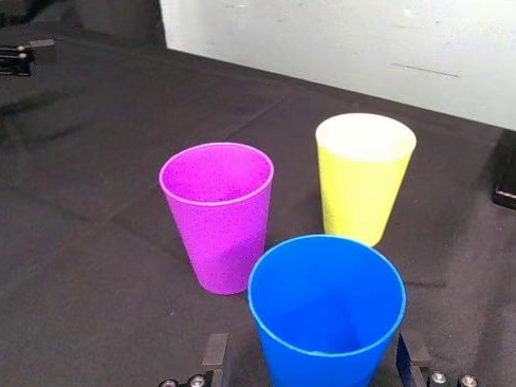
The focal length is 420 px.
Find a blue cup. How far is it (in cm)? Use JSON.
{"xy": [326, 316], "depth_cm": 22.0}
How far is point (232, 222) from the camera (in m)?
0.223
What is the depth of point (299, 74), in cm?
87.2
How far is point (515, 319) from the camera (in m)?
0.257
